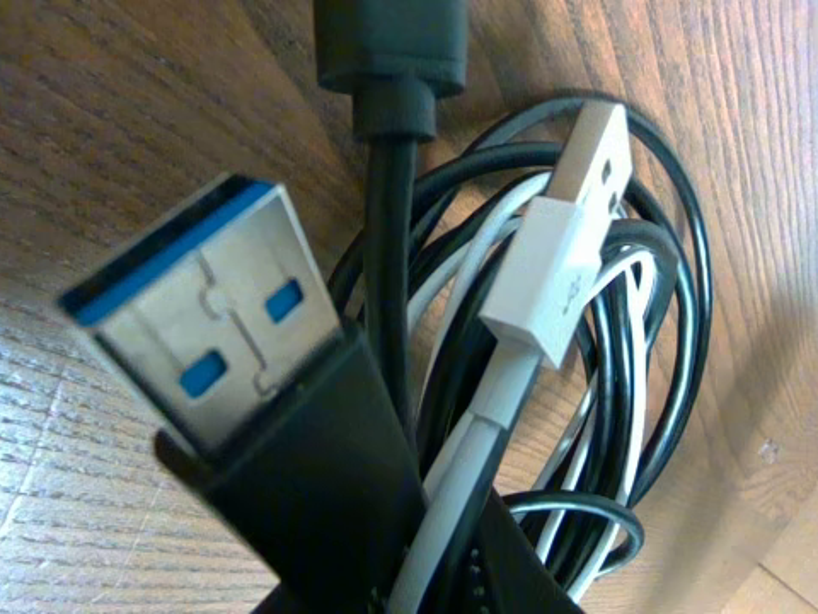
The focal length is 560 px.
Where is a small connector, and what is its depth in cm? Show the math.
Position in the image: (207, 316)
Endpoints: (129, 381), (304, 237)
Size in pixels = √((304 − 129)² + (381 − 237)²) = 227 px
Actual size ≈ 1.9 cm
Depth = focal length × actual size / size in pixels = 560 × 1.9 / 227 = 4.7 cm
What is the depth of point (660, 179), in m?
0.17
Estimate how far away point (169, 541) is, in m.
0.12
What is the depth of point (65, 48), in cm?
7.0
